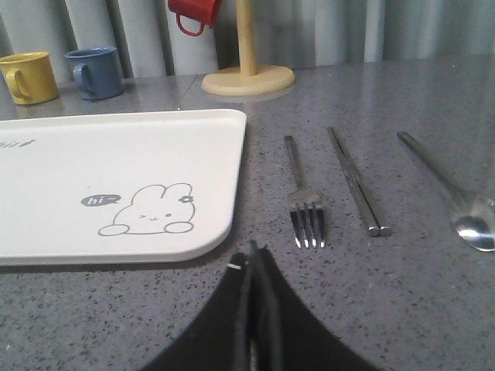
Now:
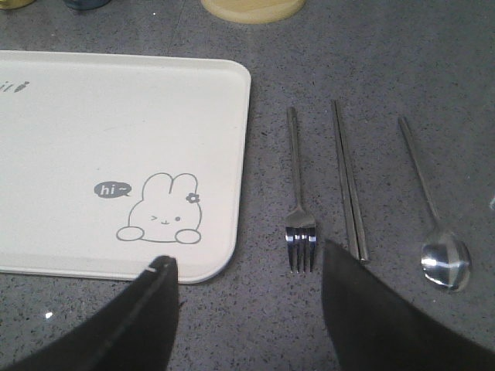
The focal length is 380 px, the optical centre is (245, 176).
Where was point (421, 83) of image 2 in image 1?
[414, 112]
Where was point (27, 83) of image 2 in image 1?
[33, 141]
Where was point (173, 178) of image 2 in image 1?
[166, 187]
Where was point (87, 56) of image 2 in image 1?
[94, 119]
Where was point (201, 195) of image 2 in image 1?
[195, 196]
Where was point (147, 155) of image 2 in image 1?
[141, 174]
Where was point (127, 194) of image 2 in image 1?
[115, 202]
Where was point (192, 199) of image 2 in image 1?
[186, 200]
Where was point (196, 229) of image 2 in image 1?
[189, 221]
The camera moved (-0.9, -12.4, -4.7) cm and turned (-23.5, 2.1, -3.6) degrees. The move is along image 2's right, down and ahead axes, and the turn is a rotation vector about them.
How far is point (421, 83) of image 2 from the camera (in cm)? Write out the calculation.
Same point in image 1: (414, 112)
Lens distortion: small
Without the rotation = (414, 112) rotated by (23.5, -2.1, 3.6) degrees = (434, -55)
Shift in y = -55 − 83 = -138 px
Pixels from centre = -55 − 176 = -231 px
Depth = (focal length × move down − pixels from centre × move ahead) / shift = (380 × (-12.4) − (-231) × (-4.7)) / (-138) = (-4712 − 1085.7) / (-138) = -5797.7 / (-138) = 42.0 cm
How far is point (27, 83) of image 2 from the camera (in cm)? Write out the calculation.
Same point in image 1: (33, 141)
Lens distortion: small
Without the rotation = (33, 141) rotated by (23.5, -2.1, 3.6) degrees = (-10, -53)
Shift in y = -53 − 83 = -136 px
Pixels from centre = -53 − 176 = -229 px
Depth = (focal length × move down − pixels from centre × move ahead) / shift = (380 × (-12.4) − (-229) × (-4.7)) / (-136) = (-4712 − 1076.3) / (-136) = -5788.3 / (-136) = 42.6 cm
